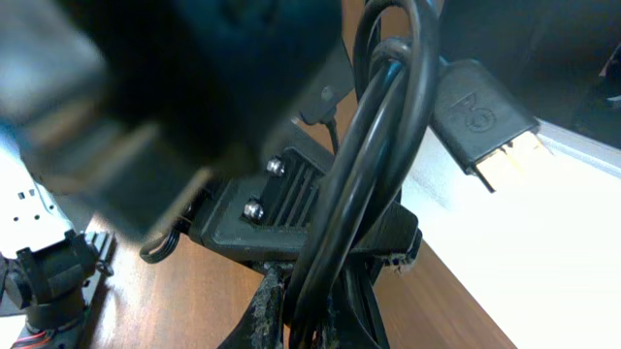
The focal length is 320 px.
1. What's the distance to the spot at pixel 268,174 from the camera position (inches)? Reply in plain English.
Along the camera's viewing axis, the spot at pixel 268,174 is 5.6 in out.
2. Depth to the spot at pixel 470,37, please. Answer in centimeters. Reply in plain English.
Along the camera's viewing axis, the spot at pixel 470,37 is 99.1 cm out.
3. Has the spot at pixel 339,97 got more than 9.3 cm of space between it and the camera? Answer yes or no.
yes
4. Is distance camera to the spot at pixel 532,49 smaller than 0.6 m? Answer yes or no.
no
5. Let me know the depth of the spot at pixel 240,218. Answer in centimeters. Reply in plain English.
In this image, the depth of the spot at pixel 240,218 is roughly 13.4 cm.
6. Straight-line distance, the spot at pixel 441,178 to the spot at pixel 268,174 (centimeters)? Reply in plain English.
The segment joining the spot at pixel 441,178 and the spot at pixel 268,174 has a length of 77.6 cm.
